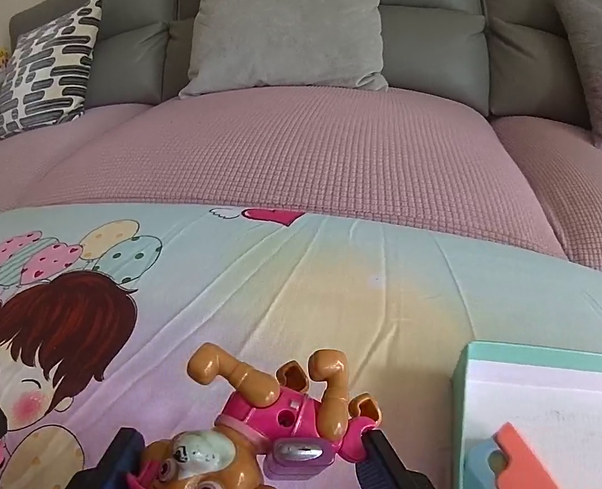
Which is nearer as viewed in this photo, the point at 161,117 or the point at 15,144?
the point at 161,117

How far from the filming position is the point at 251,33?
26.02 inches

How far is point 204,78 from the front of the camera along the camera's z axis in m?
0.695

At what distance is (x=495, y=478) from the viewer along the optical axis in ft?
0.408

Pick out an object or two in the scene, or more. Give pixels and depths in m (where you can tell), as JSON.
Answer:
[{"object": "pink bed", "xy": [302, 158], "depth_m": 0.426}, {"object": "open box", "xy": [467, 391]}, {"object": "toy pup", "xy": [239, 465], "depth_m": 0.080}]

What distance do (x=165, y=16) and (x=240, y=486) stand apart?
1134 millimetres

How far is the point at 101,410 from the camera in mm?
175

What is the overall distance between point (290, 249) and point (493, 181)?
0.902 ft

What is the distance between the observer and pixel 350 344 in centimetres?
20.9

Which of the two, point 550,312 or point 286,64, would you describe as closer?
point 550,312

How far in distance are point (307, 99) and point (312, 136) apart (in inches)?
6.50

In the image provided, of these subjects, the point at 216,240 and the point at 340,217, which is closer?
the point at 216,240

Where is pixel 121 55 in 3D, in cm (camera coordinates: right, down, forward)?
(-45.3, -54.8, 87.1)

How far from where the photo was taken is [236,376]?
3.96 inches

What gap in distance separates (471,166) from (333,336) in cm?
32.1

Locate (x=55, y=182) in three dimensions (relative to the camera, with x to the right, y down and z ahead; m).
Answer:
(-0.357, -0.113, 0.481)

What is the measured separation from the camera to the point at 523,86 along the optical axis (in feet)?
2.234

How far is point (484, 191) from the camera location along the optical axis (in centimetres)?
38.0
